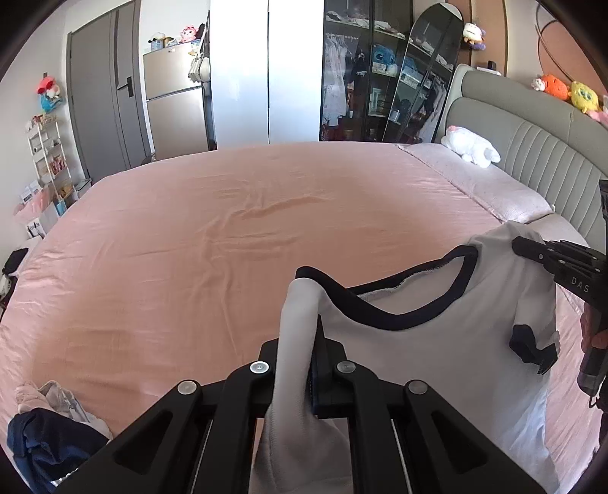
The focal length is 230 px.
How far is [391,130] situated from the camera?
5.507ft

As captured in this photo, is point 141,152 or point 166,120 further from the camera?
point 141,152

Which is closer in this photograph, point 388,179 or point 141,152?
point 388,179

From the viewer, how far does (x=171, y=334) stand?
0.28 m

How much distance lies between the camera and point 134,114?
1.44 meters

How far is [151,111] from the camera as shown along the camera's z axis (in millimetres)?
1209

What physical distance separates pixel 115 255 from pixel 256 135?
146.6 cm

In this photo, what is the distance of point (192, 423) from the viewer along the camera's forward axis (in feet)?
0.17

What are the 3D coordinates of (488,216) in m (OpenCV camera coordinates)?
(0.602, -0.139, 0.560)

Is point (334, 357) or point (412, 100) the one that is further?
point (412, 100)

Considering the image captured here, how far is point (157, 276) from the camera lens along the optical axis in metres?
0.35

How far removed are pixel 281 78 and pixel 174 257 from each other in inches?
60.02

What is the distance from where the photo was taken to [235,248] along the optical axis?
409 mm

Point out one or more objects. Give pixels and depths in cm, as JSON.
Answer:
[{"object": "pink-sheeted bed", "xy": [228, 236], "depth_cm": 43.5}]

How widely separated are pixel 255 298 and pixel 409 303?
21.8cm

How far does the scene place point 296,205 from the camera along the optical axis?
20.48 inches

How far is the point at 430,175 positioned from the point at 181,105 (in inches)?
64.96

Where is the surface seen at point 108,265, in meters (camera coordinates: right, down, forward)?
(-0.396, 0.013, 0.361)
